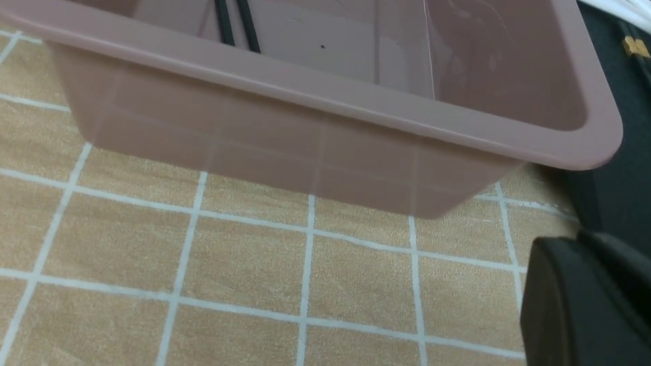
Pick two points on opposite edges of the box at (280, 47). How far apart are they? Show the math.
Real size ≈ 20.5 cm
Edge pixels: (52, 47), (592, 47)
Size in the image = 592 - 52 = 540 px
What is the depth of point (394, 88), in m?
0.340
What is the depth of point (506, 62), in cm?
29.2
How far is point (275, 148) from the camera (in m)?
0.232
